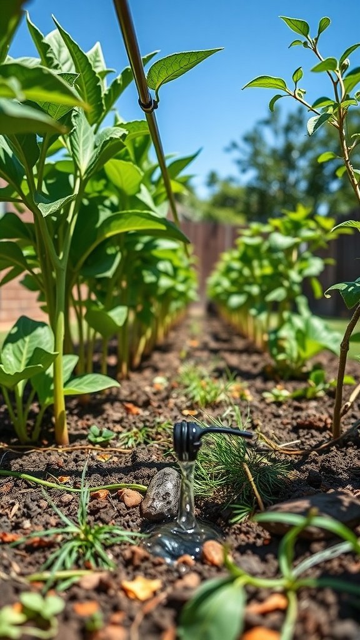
width of the clump of grass at (80, 539)? Answer in a sentence.
=> Side to side, the width of the clump of grass at (80, 539) is about 0.115 m.
How long is the water stream at (182, 526) in reality? Answer in a sentence.
=> In the real world, the longest dimension of the water stream at (182, 526) is about 0.098 m.
how far is the green leaf at (85, 77) from the gray rock at (162, 495) in real life
Answer in a sentence.
=> In the real scene, the gray rock at (162, 495) and the green leaf at (85, 77) are separated by 0.512 m, point to point.
